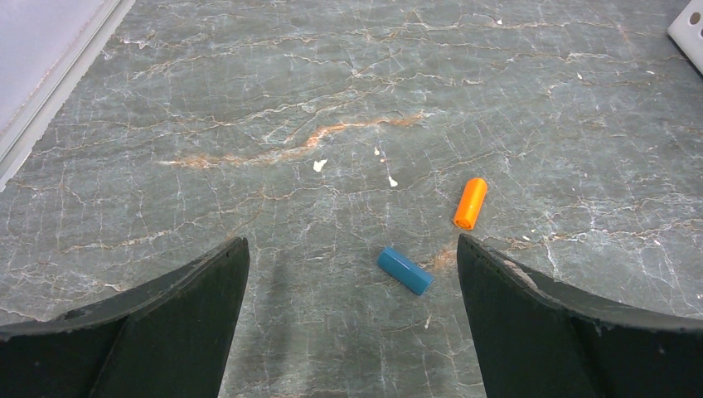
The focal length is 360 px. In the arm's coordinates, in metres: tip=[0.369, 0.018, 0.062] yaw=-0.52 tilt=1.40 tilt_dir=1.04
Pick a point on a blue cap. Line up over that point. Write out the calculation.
Blue cap: pixel (394, 263)
Where the gripper would land: (351, 282)
Gap right in the picture ≈ 0.022 m
Gap up in the picture ≈ 0.007 m
Picture right, in the arm's axes = (cos(yaw), sin(yaw)) = (cos(-0.52), sin(-0.52)) = (0.868, -0.497)
Picture up, in the arm's axes = (-sin(yaw), cos(yaw)) = (0.497, 0.868)
Move = gap right * picture right + gap up * picture up = 0.022 * (0.868, -0.497) + 0.007 * (0.497, 0.868) = (0.023, -0.005) m
Target = tip + move = (0.369, 0.018) + (0.023, -0.005) = (0.392, 0.013) m
Distance to move = sqrt(0.023^2 + (-0.005)^2) = 0.024 m
Already lined up (within 0.02 m)? 0.024 >= 0.02, so no
